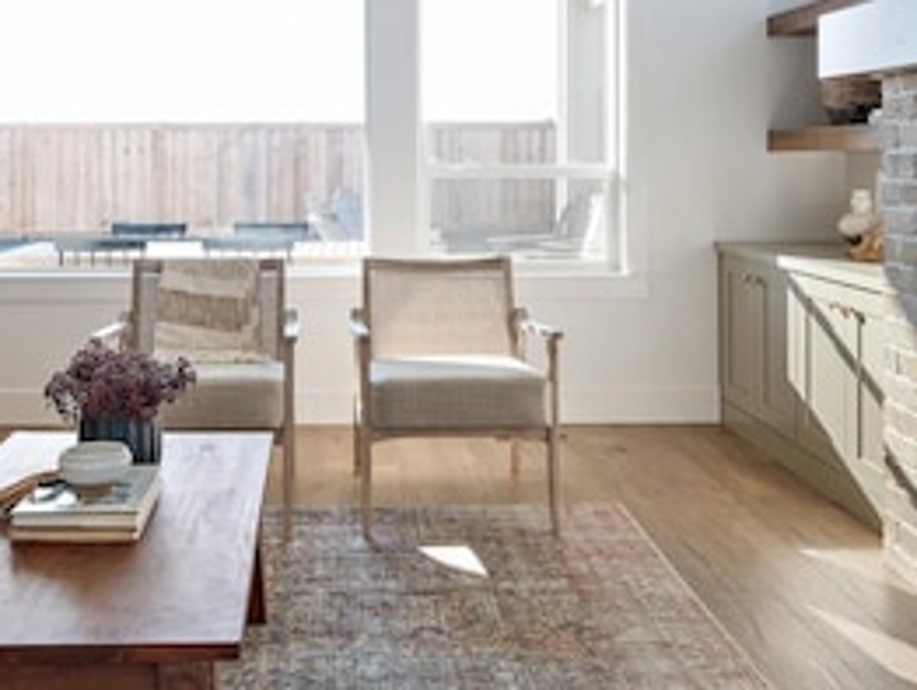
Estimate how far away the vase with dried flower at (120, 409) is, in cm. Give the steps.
Edge pixels: (44, 384), (163, 431)
Physical size ≈ 26.1 cm
Apparent size = sqrt((163 - 44)^2 + (431 - 384)^2) = 128 px
Focal length ≈ 1220 px
Distance = focal length * physical size / apparent size = 1220 * 26.1 / 128 = 248.8 cm
